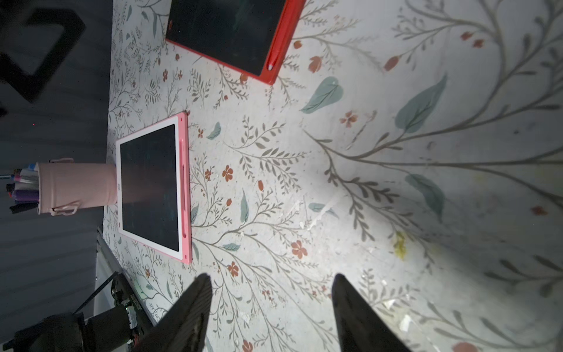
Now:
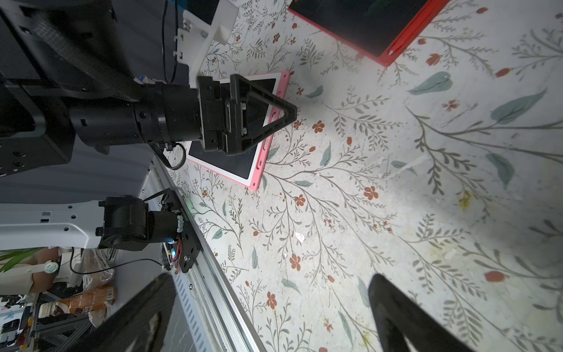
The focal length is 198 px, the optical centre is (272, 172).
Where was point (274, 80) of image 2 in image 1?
[173, 126]
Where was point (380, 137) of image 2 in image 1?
[289, 174]
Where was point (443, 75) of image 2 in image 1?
[330, 81]
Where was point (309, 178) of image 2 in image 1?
[235, 239]
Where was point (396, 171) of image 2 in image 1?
[316, 217]
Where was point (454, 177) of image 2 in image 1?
[380, 215]
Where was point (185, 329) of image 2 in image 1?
out of view
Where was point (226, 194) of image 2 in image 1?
[166, 271]
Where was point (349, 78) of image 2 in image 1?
[240, 107]
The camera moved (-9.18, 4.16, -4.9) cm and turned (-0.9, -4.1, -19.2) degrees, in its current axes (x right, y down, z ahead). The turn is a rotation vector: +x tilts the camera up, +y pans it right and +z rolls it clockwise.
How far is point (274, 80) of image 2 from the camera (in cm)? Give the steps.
Match in image 1: (173, 126)
Lens distortion: small, but non-square pixels can throw off triangulation
Estimated depth ≈ 32.9 cm
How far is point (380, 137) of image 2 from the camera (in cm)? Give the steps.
Match in image 1: (289, 174)
Lens distortion: small
Without the rotation = (289, 174) rotated by (0.9, 4.1, 19.2) degrees = (302, 179)
Disparity in x = 302 - 380 = -78 px
Pixels from centre = 302 - 272 = 30 px
Depth = (focal length × move right - pixels from centre × move ahead) / disparity = (198 × (-9.18) - 30 × (-4.9)) / (-78) = (-1817.64 - (-147)) / (-78) = -1670.64 / (-78) = 21.4 cm
